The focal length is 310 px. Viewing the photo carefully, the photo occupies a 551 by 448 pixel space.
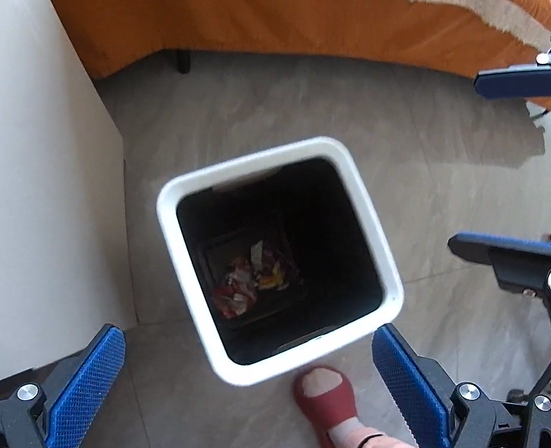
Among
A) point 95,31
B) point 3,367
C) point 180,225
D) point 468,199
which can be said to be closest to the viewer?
point 3,367

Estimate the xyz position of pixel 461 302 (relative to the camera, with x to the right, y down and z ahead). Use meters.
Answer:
(0.467, 0.182, 0.643)

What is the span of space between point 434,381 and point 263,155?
264 mm

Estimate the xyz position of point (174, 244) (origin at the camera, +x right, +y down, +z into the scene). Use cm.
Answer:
(-9.1, 1.8, 26.7)

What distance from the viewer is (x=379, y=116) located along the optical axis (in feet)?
2.33

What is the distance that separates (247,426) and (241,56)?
82.8 centimetres

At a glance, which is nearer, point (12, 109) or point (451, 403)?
point (451, 403)

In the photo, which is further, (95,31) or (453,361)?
(453,361)

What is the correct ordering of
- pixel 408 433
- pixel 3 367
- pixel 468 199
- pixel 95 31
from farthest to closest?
1. pixel 468 199
2. pixel 408 433
3. pixel 95 31
4. pixel 3 367

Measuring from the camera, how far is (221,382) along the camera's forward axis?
1.668ft

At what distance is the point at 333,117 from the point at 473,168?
454 mm

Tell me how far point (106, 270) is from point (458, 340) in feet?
2.49

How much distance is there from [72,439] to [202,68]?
74.3 cm

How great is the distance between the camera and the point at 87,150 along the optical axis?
313 mm

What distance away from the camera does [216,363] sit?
0.822ft

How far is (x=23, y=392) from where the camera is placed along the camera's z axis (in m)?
0.05

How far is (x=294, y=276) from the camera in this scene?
541 millimetres

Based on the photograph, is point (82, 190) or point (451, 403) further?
point (82, 190)

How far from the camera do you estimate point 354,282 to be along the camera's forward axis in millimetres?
365

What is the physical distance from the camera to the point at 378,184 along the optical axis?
662mm

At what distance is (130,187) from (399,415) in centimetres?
77.1

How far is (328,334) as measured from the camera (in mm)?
286

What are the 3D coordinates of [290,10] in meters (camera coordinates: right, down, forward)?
(0.037, -0.374, 0.441)
